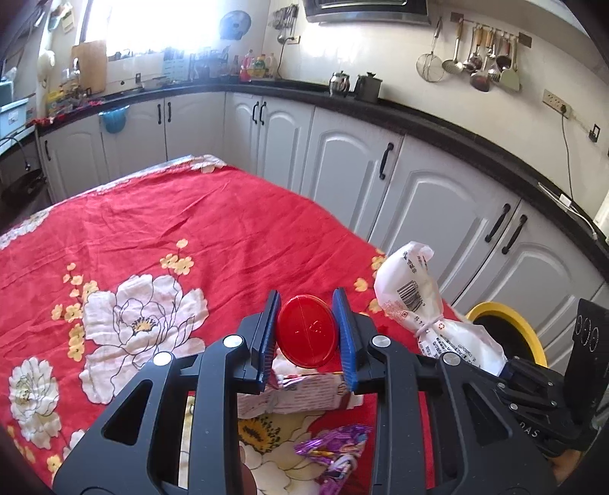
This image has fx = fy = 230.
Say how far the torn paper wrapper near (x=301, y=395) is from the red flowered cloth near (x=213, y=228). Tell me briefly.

Looks like 10.0in.

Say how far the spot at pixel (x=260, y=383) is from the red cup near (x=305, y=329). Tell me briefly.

Looks like 1.4in.

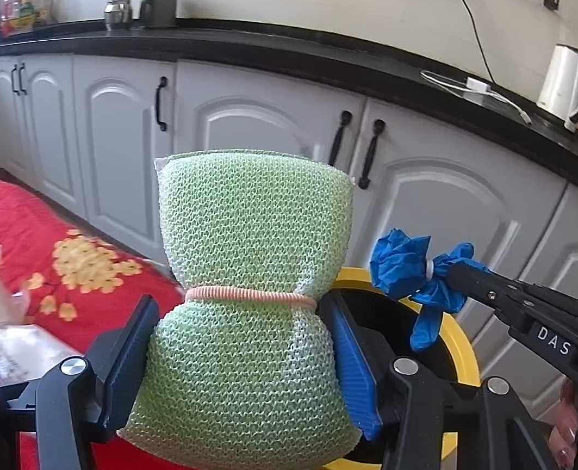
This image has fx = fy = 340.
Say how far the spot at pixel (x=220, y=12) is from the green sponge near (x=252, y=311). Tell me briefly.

Looks like 50.6in.

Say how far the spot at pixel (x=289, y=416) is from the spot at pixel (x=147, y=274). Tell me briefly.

Looks like 9.1in.

